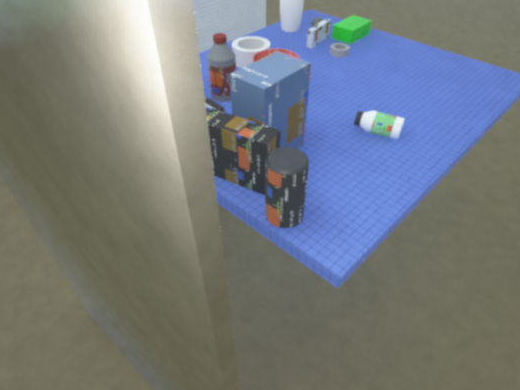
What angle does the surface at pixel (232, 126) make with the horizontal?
~1°

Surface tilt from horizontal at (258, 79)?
~1°

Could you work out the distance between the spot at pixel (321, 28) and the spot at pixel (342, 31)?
~3 inches

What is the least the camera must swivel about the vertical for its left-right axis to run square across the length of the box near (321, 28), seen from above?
~34°

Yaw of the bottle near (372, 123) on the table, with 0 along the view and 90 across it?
~63°

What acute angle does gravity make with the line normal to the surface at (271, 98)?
~90°

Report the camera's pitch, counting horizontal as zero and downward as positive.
~43°

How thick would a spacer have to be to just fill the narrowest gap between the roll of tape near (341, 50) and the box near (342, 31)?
~2 inches

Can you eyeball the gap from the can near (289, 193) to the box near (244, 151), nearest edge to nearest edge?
~1 inch

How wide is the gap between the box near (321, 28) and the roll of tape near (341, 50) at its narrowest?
~2 inches

